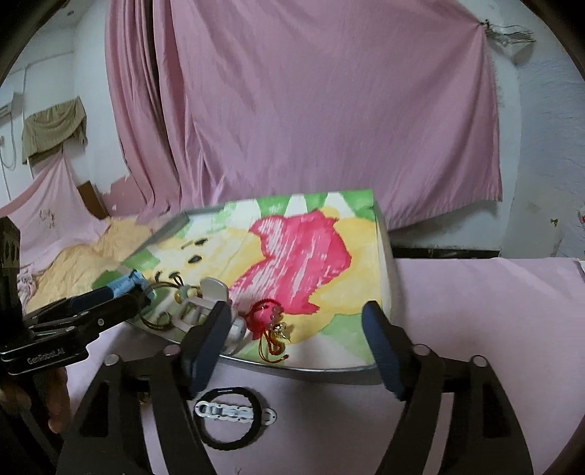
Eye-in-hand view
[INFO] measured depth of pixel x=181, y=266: 29 cm
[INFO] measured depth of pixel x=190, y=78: 73 cm
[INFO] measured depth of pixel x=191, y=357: 7 cm
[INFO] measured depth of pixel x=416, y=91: 62 cm
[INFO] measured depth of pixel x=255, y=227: 33 cm
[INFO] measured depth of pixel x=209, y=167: 88 cm
